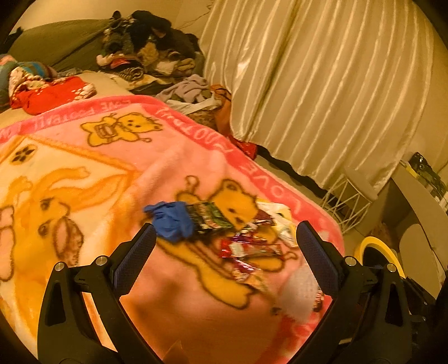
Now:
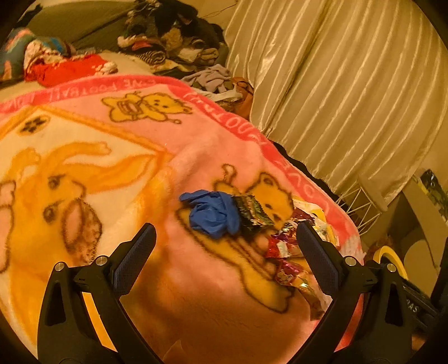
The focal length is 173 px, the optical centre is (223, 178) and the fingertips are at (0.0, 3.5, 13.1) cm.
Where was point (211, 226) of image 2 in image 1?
[167, 232]
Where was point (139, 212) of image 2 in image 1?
[109, 224]
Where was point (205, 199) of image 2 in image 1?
[162, 209]
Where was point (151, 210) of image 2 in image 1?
[119, 222]
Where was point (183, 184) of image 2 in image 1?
[147, 198]
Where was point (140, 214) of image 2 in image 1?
[110, 226]
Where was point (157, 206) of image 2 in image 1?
[124, 218]
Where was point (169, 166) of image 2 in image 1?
[135, 183]
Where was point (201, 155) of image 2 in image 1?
[165, 170]
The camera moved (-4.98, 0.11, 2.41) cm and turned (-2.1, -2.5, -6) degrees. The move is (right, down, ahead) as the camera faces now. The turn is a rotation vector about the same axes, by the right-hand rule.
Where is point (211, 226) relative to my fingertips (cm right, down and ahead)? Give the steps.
In image 1: (167, 232)
Lens distortion: too large to triangulate
Estimated depth: about 16.2 cm
Right of the camera: about -1.2 cm
Down from the camera: about 4.7 cm
From the fingertips = (right, down, depth) - fingertips = (-1.2, 4.7, 16.2) - (0.0, 3.5, 13.1) = (-1.2, 1.2, 3.1) cm
Between the fingers? no
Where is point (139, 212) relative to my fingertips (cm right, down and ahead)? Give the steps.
In image 1: (109, 224)
Lens distortion: too large to triangulate
Estimated depth: about 14.5 cm
Right of the camera: about -7.9 cm
Down from the camera: about 3.2 cm
From the fingertips = (right, down, depth) - fingertips = (-7.9, 3.2, 14.5) - (0.0, 3.5, 13.1) = (-7.9, -0.3, 1.4) cm
Between the fingers? no
